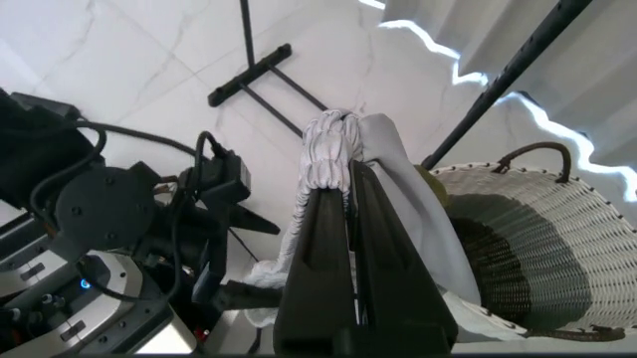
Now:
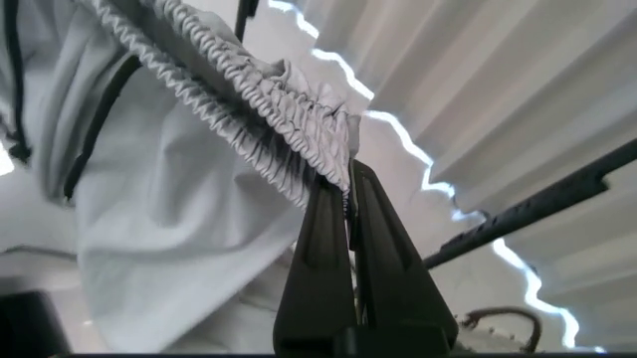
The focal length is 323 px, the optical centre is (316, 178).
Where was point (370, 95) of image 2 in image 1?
[383, 6]
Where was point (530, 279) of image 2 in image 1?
[581, 146]
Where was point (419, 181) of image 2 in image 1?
[449, 77]
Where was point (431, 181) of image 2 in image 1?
[460, 73]
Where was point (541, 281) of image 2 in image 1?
[593, 145]
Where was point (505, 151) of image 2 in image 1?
[531, 19]
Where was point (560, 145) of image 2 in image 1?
out of view
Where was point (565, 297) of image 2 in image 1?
[621, 153]
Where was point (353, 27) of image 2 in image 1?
out of view
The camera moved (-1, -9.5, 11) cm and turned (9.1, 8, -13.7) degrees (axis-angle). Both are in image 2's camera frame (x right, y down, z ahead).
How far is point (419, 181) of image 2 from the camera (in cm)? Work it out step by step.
Same point in image 1: (449, 77)
Lens distortion: small
Without the rotation = (449, 77) rotated by (-9.1, -8, 13.7) degrees = (409, 160)
Parallax in y = 160 - 181 = -21 px
Pixels from centre = 160 - 178 = -18 px
Depth = (focal length × move down - pixels from centre × move ahead) / parallax = (323 × (-9.5) - (-18) × 11) / (-21) = (-3068.5 - (-198)) / (-21) = -2870.5 / (-21) = 136.7 cm
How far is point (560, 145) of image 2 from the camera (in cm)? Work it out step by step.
Same point in image 1: out of view, so can't triangulate
Depth ≈ 96.9 cm
